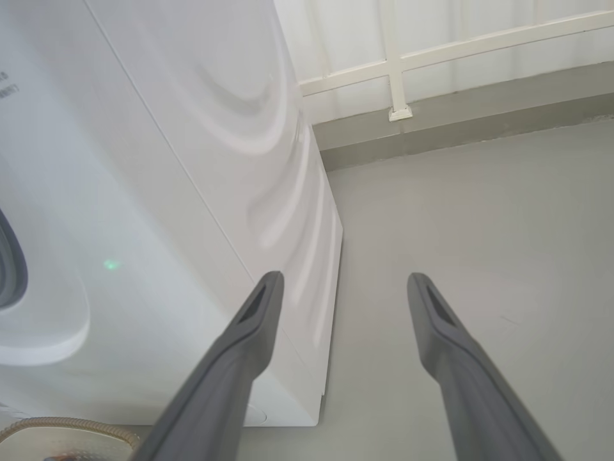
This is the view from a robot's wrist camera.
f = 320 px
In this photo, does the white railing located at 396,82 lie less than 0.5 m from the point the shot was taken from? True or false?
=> false
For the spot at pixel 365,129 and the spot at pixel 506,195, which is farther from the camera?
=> spot at pixel 365,129
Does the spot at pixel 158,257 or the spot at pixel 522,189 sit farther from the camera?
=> spot at pixel 522,189
